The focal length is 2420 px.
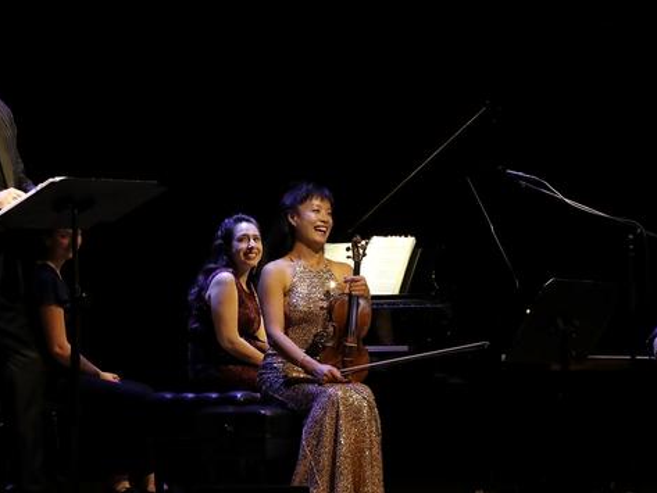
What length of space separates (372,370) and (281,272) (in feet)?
5.91

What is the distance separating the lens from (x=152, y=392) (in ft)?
35.2

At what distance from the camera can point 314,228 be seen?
10.3 m

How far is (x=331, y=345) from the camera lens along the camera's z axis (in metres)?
10.1

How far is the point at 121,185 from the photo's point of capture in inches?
296

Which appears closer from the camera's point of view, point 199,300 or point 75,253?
point 75,253

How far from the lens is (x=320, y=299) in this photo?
33.6 feet

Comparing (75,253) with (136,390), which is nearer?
(75,253)

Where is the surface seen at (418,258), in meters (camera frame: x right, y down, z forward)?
(0.49, 0.07, 13.08)

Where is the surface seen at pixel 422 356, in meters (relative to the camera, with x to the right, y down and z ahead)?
(0.39, 0.45, 9.99)

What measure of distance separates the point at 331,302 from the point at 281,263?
0.47 metres

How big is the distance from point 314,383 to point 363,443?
43 centimetres

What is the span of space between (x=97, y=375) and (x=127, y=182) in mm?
3805

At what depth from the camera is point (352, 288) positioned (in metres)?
9.87

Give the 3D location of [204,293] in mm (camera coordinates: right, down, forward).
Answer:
(-593, 226, 11579)

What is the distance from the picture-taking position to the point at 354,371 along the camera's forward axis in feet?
32.3

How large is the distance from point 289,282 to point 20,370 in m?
2.62

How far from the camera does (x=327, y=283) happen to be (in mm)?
10242

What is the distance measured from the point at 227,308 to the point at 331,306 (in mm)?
1475

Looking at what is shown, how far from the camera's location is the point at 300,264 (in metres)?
10.3
